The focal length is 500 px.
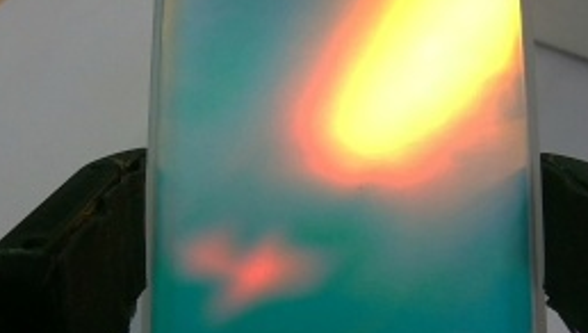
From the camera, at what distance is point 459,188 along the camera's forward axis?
8.5 centimetres

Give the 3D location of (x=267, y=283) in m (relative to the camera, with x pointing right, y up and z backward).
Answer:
(-0.004, -0.020, -0.085)

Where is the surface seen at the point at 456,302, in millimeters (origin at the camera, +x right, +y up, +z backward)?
(28, -23, -84)

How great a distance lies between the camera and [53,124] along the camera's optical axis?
26.8cm

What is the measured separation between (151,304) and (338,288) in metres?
0.033

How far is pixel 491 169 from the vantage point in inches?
3.37

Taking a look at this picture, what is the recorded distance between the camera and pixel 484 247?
8.4 centimetres

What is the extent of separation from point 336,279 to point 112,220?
0.038 meters

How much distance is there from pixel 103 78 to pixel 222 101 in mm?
216

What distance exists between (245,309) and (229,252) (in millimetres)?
10

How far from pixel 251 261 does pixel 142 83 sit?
0.211 m

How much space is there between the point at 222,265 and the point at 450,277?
3.9cm

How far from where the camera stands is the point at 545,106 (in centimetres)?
22.9

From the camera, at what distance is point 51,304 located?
0.219ft

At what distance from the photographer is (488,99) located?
0.284 feet

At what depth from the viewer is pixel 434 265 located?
85mm

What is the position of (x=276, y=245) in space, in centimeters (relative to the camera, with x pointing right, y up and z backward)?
(-0.3, -1.4, -8.6)

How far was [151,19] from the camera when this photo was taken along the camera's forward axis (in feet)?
0.965

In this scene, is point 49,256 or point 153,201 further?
point 153,201

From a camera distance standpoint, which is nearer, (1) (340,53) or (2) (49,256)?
(2) (49,256)
